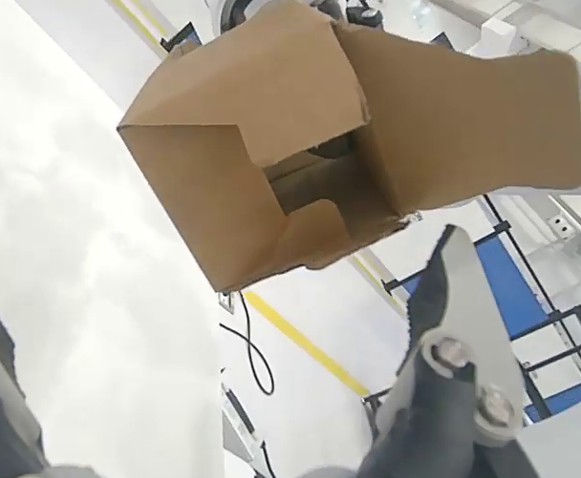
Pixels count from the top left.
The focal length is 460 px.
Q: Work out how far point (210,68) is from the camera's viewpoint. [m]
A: 0.151 m
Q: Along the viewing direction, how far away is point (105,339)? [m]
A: 0.368 m
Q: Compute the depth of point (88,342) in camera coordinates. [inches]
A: 13.7 in
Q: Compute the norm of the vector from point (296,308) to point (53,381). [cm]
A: 216.5 cm
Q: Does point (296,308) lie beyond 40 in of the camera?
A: yes
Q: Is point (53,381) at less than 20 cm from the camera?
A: no
